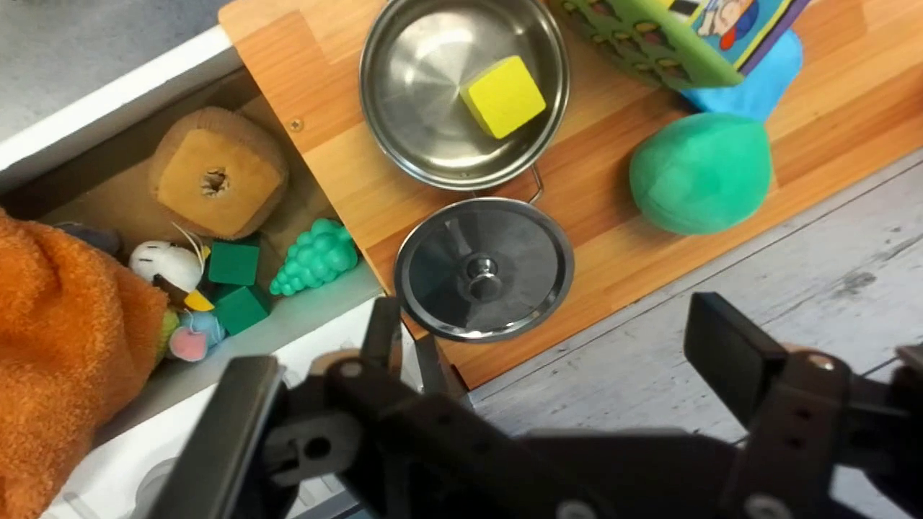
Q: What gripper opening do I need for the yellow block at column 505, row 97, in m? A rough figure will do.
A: That'd be about 0.03 meters.
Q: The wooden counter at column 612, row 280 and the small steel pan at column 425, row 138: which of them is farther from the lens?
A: The wooden counter, by depth.
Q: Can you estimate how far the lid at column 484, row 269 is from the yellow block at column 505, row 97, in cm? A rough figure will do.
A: ~9 centimeters
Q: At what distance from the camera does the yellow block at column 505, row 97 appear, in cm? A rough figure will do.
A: The depth is 25 centimeters.
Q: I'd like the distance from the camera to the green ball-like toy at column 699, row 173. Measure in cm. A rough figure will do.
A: Somewhere near 25 centimeters.
